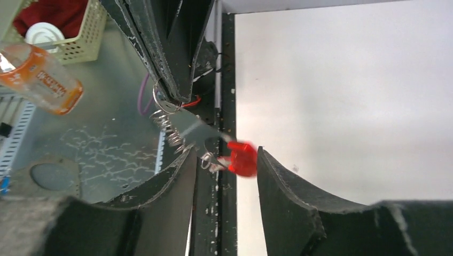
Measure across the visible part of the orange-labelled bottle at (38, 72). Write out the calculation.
True size ≈ 10.1 cm
Endpoints: (25, 98), (49, 54)
Size in the image = sqrt((49 - 25)^2 + (98 - 54)^2) = 50 px
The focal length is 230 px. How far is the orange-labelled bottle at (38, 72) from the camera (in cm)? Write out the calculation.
Depth = focal length * true size / size in the image = 230 * 10.1 / 50 = 46.5 cm
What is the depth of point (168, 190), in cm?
8.2
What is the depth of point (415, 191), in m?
0.404
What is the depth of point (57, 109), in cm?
51.8
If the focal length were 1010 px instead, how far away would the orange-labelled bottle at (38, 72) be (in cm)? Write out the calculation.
Depth = focal length * true size / size in the image = 1010 * 10.1 / 50 = 204.0 cm
